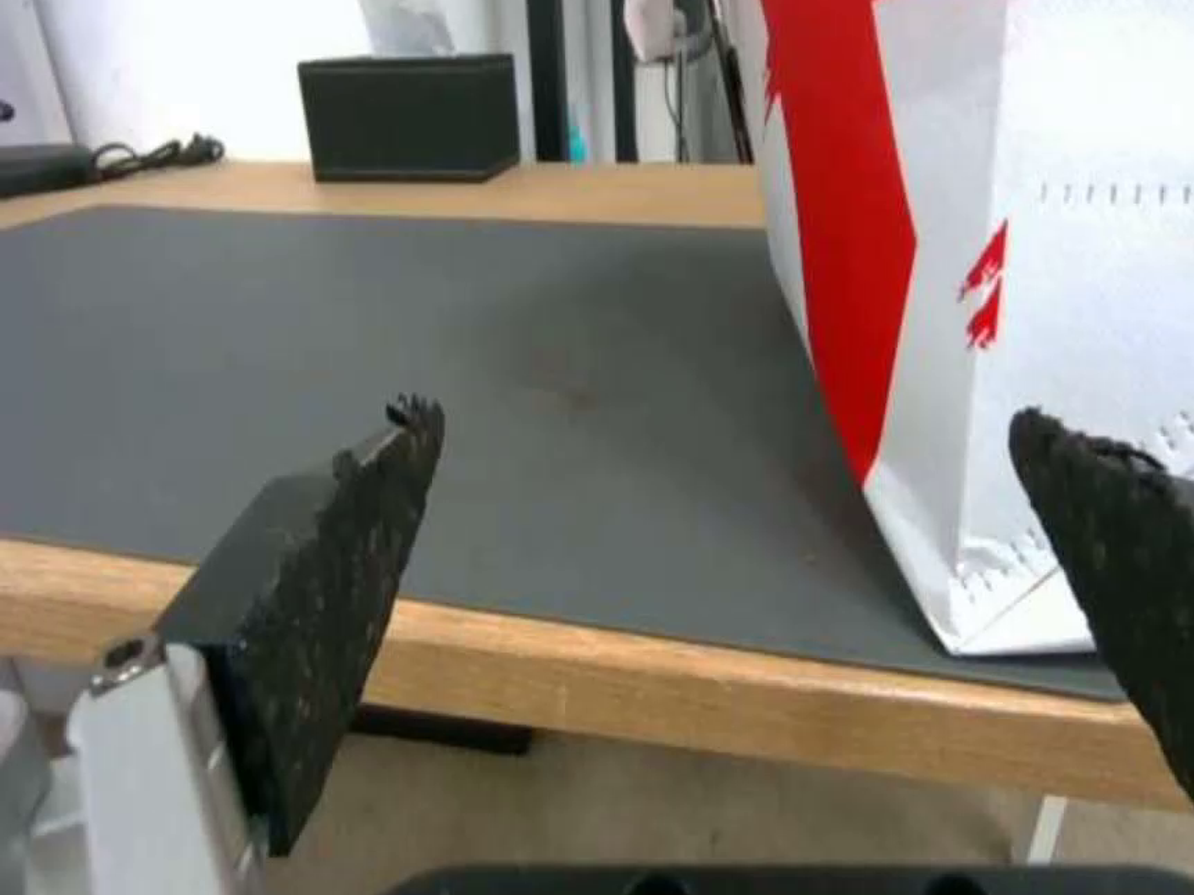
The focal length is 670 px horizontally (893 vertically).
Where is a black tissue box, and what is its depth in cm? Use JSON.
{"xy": [385, 118], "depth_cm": 71.3}
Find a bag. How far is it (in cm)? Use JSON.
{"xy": [1040, 146], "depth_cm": 16.3}
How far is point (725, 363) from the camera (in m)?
0.357
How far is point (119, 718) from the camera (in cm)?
6.4
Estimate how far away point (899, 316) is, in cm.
19.0
